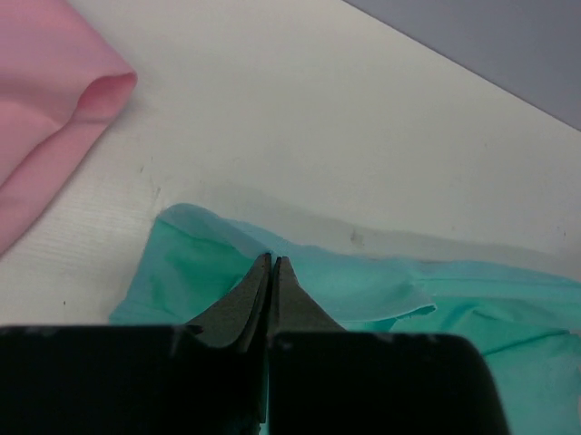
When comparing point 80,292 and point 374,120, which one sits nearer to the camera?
point 80,292

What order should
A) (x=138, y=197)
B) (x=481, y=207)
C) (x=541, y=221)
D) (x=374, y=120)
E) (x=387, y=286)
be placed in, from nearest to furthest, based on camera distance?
1. (x=138, y=197)
2. (x=387, y=286)
3. (x=374, y=120)
4. (x=481, y=207)
5. (x=541, y=221)

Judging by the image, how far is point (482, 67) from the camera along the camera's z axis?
45.8cm

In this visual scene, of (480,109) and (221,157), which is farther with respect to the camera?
(480,109)

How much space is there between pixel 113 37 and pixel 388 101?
0.283m

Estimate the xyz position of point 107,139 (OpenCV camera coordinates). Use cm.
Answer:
(-14.6, -6.7, 28.6)

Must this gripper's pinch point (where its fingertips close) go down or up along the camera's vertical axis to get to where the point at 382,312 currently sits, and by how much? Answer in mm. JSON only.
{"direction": "down", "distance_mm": 70}

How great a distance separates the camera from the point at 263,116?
0.343 m

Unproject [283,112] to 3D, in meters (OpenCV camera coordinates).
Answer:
(-0.005, -0.107, 0.352)

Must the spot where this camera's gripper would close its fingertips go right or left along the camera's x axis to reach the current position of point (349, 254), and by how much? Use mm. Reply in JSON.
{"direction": "right", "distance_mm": 67}

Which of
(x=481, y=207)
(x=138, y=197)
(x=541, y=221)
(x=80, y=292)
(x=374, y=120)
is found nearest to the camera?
(x=80, y=292)

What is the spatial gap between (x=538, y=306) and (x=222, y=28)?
47.4 centimetres

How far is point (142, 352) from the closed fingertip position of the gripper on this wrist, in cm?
11.8

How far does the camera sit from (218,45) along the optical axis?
330 mm

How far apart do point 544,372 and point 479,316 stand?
0.137 m

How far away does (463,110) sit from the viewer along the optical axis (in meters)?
0.453

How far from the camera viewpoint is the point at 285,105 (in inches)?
13.91

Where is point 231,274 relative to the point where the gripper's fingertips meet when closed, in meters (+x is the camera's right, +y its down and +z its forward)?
(-0.042, 0.027, 0.150)

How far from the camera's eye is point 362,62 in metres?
0.396

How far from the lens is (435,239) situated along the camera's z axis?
0.416 meters

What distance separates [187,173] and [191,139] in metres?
0.031

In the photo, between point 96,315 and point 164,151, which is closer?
point 96,315

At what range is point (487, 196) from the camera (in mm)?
458

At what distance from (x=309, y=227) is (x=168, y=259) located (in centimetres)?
13.5

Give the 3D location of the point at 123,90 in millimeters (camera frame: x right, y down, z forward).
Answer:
(-117, -94, 252)

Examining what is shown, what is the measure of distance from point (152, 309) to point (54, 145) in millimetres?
141

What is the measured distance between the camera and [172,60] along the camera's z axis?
312mm
